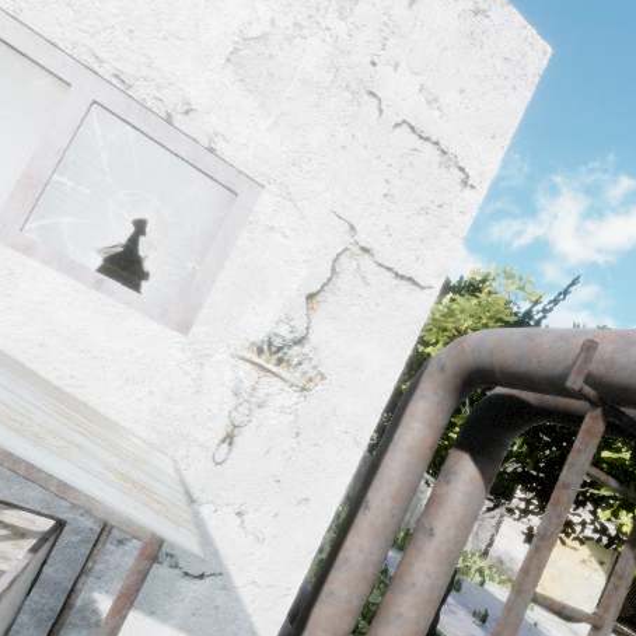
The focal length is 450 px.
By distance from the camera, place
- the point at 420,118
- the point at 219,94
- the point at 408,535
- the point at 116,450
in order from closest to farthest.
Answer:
the point at 116,450 → the point at 219,94 → the point at 420,118 → the point at 408,535

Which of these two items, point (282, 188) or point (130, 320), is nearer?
point (130, 320)

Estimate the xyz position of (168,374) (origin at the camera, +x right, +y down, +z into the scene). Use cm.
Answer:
(-114, 44, 334)

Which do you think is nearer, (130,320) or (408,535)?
(130,320)

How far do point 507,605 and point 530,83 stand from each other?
184 inches

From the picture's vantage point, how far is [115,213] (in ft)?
52.3

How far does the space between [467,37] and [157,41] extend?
2749 millimetres

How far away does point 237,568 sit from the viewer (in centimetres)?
349

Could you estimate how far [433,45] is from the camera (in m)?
4.29

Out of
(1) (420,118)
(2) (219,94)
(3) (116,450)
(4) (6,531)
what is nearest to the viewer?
(3) (116,450)

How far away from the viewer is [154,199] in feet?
39.9

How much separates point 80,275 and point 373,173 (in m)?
2.50

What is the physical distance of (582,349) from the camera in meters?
3.34

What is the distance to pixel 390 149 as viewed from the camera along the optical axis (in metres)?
4.11

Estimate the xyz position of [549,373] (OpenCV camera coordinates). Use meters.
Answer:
(1.87, 0.47, 3.67)

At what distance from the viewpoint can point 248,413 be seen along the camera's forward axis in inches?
140

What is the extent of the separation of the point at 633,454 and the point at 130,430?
7.25 metres

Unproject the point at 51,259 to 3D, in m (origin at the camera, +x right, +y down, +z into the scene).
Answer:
(-1.85, -0.39, 3.10)

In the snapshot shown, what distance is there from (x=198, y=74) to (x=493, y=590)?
80.5 ft

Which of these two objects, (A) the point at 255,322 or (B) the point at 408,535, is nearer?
(A) the point at 255,322

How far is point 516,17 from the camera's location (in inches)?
183

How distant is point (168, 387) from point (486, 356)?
9.53 feet

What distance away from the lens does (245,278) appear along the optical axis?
3586mm
